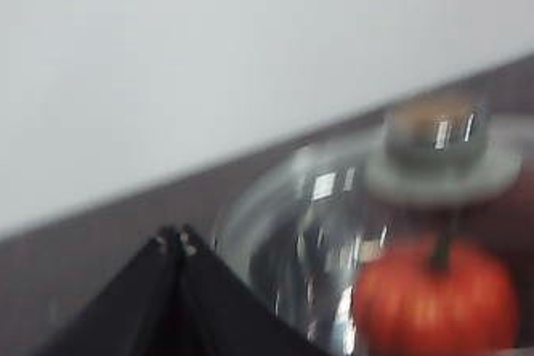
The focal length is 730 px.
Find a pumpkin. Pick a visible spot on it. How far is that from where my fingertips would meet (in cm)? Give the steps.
Where the fingertips would meet: pixel (174, 250), depth ≈ 13.3 cm
Pumpkin: pixel (436, 307), depth ≈ 35.5 cm
Forward = object depth - fingertip depth = 35.5 - 13.3 = 22.2 cm
Right of the fingertips ≈ 12.7 cm
Down from the fingertips ≈ 7.2 cm
Distance = √(forward² + right² + down²) = √(22.2² + 12.7² + 7.2²) = 26.6 cm
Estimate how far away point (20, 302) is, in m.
0.671
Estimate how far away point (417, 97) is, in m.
0.917
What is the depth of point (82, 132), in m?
0.827
